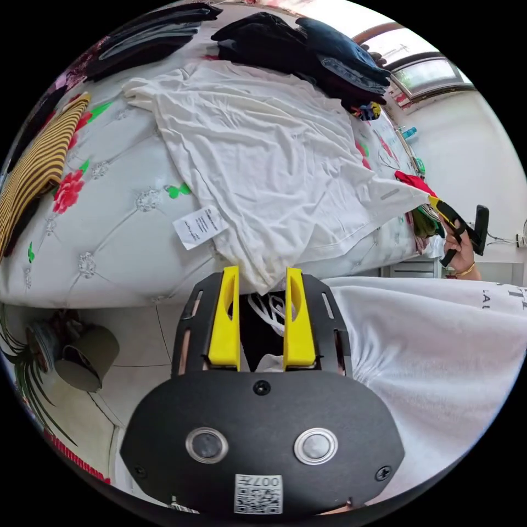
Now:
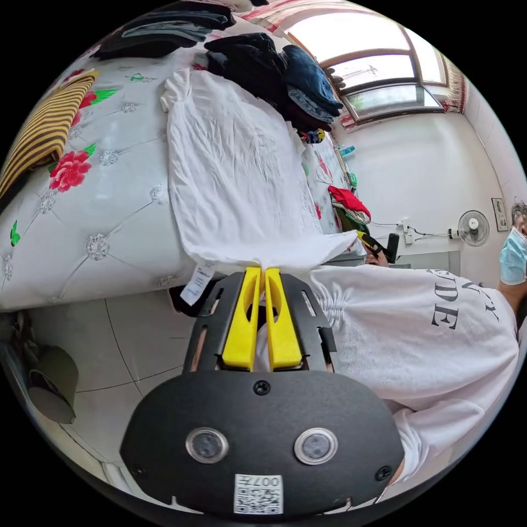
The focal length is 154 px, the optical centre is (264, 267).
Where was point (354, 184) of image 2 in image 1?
[422, 172]
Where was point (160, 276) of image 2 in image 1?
[148, 296]
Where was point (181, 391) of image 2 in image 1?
on the gripper
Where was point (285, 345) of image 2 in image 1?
moved
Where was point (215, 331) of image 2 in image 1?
on the gripper
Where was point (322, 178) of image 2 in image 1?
[387, 161]
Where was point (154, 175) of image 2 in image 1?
[143, 177]
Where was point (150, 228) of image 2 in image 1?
[133, 242]
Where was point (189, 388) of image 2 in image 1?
on the gripper
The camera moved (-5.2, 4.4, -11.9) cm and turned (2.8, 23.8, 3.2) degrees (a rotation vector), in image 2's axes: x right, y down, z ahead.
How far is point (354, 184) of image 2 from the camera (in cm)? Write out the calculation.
Match in image 1: (422, 172)
Lens distortion: too large to triangulate
Depth ~ 188.0 cm
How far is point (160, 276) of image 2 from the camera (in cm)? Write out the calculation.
Match in image 1: (148, 296)
Lens distortion: too large to triangulate
Depth ~ 22.1 cm
